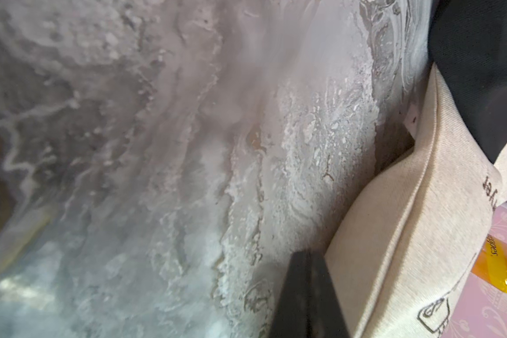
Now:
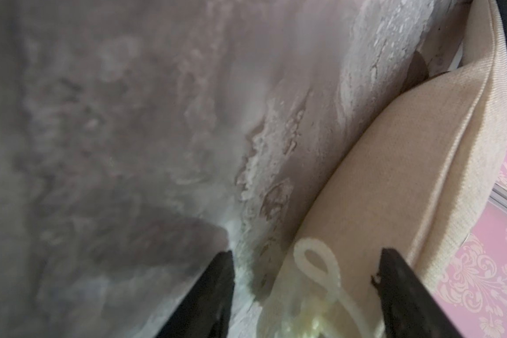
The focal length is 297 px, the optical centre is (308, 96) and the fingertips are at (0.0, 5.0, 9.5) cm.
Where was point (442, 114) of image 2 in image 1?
[388, 206]
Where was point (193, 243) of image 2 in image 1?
out of view
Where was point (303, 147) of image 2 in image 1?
[271, 254]
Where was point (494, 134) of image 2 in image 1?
[444, 211]
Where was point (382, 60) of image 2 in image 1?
[332, 167]
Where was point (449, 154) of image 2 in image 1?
[389, 242]
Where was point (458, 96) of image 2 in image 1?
[402, 187]
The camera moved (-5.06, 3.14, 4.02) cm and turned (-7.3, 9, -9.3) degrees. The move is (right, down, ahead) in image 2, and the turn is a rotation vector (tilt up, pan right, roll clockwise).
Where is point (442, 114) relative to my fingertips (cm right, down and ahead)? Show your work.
Same point in image 1: (388, 206)
Lens distortion: small
Without the rotation = (388, 206) rotated by (7.3, -9, 9.3) degrees = (323, 170)
Parallax in x = 323 - 442 = -119 px
Pixels from centre = 323 - 308 = 15 px
Depth = (focal length * move right - pixels from centre * move ahead) / parallax = (297 * (-5.06) - 15 * 4.02) / (-119) = (-1502.82 - 60.3) / (-119) = -1563.12 / (-119) = 13.1 cm
Right of the camera = (x - centre x) * depth / focal length = (442 - 308) * 13.1 / 297 = 5.9 cm
Down from the camera = (y - centre y) * depth / focal length = (114 - 96) * 13.1 / 297 = 0.8 cm
Offset = (right, down, depth) - fingertips = (5.9, 0.8, 13.1) - (0.0, 5.0, 9.5) = (5.9, -4.2, 3.6) cm
If I closed now, would that point be between the fingertips? no
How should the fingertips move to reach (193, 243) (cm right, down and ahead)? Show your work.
Same point in image 1: out of view, so can't triangulate
Depth ~ 8.3 cm
Right of the camera ~ -3.2 cm
Down from the camera ~ 3.9 cm
Offset = (right, down, depth) - fingertips = (-3.2, 3.9, 8.3) - (0.0, 5.0, 9.5) = (-3.2, -1.1, -1.2) cm
If I closed now, would that point be between the fingertips? maybe
